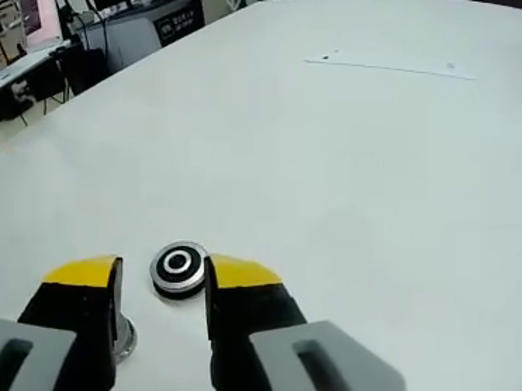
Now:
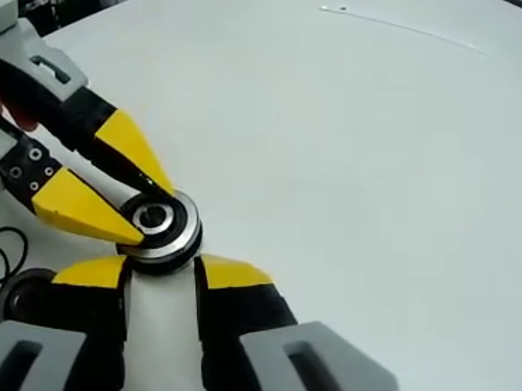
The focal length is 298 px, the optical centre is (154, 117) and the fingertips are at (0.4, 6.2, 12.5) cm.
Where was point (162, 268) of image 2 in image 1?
[181, 296]
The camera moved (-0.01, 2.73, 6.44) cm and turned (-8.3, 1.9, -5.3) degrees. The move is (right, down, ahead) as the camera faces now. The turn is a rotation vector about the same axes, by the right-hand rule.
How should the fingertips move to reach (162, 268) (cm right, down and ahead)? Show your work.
Same point in image 1: (181, 296)
Lens distortion: too large to triangulate
Depth by eye: about 12.3 cm
Right of the camera: about 0.3 cm
Down from the camera: about 6.9 cm
From the fingertips = (right, down, depth) - fingertips = (0.3, 6.9, 12.3) - (0.4, 6.2, 12.5) = (-0.1, 0.7, -0.2) cm
Between the fingers? yes
